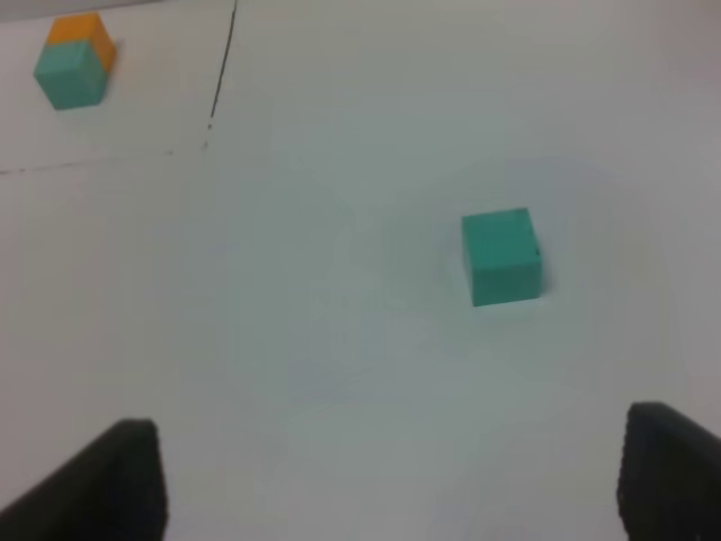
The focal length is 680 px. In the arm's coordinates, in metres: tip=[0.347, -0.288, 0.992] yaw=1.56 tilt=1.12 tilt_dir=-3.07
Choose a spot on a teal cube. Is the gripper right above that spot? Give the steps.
Teal cube: pixel (500, 255)
Going straight down, the gripper lands: below the image
Error right in the image ≈ 0.055 m
Error up in the image ≈ 0.210 m
Image right, in the arm's axes = (cos(yaw), sin(yaw)) = (cos(1.56), sin(1.56)) = (0.011, 1.000)
Image up, in the arm's axes = (-sin(yaw), cos(yaw)) = (-1.000, 0.011)
Move = error right × image right + error up × image up = 0.055 × (0.011, 1.000) + 0.210 × (-1.000, 0.011) = (-0.209, 0.057) m
Target = tip + move = (0.347, -0.288) + (-0.209, 0.057) = (0.138, -0.231) m
Distance to move = √((-0.209)² + 0.057²) = 0.217 m
Lined up (within 0.02 m)? 0.217 ≥ 0.02, so no
